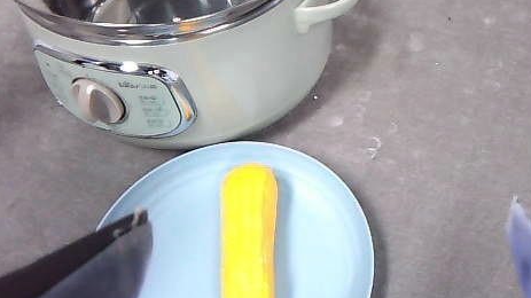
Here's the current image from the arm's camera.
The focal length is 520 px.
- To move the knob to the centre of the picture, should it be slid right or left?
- Right
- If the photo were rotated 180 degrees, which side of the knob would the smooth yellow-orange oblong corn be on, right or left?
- Left
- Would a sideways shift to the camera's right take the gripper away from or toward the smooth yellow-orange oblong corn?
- Away from
